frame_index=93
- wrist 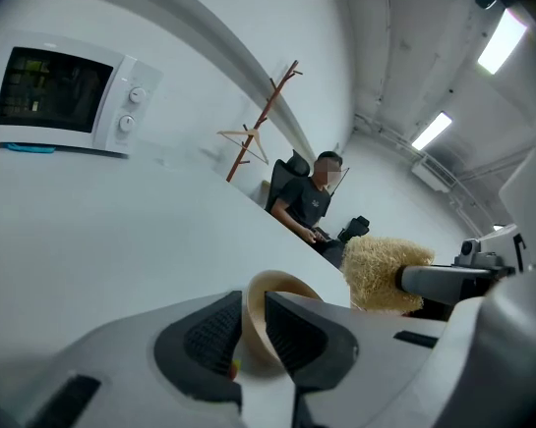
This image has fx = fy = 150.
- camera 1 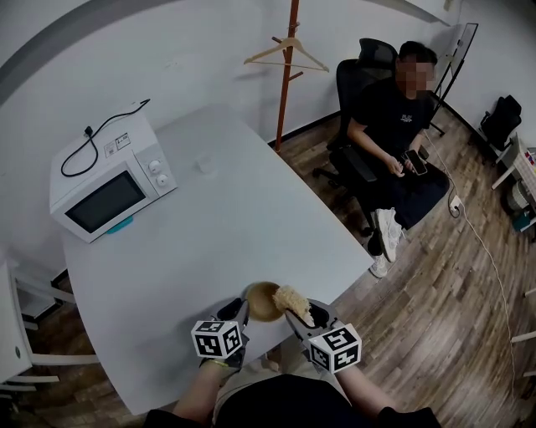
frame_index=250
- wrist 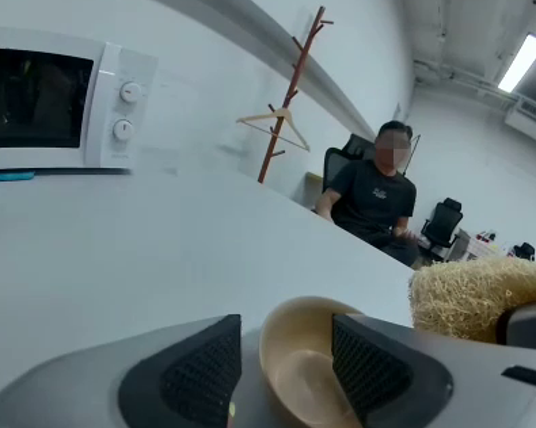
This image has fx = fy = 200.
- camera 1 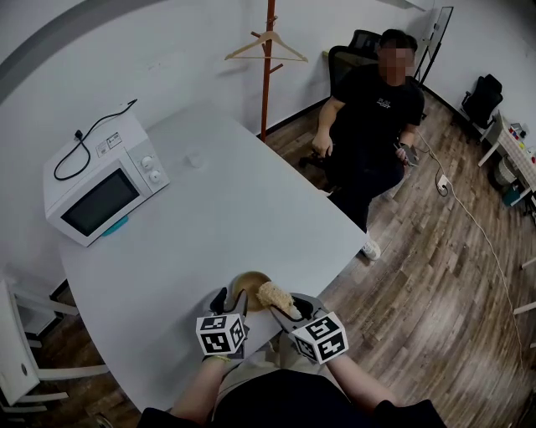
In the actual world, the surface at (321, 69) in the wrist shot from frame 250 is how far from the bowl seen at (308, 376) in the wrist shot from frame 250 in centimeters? 163.6 cm
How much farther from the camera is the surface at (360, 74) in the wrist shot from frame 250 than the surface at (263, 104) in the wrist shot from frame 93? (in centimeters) 39.9 cm
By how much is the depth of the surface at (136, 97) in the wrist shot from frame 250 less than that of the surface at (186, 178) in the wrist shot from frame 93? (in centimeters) 8.4 cm
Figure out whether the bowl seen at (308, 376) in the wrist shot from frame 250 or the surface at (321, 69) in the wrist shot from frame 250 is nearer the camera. The bowl seen at (308, 376) in the wrist shot from frame 250
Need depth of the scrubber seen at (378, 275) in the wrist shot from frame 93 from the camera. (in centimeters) 11.3 cm
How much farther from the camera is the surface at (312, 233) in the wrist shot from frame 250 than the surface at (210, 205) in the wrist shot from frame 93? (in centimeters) 7.8 cm
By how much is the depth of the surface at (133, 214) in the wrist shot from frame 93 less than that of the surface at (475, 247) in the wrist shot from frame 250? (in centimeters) 188.5 cm
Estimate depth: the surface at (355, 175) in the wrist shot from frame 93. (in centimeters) 378.6 cm
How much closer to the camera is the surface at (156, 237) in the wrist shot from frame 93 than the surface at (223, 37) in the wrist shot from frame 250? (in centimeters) 65.0 cm
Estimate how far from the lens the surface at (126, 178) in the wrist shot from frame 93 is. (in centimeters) 23.8 cm
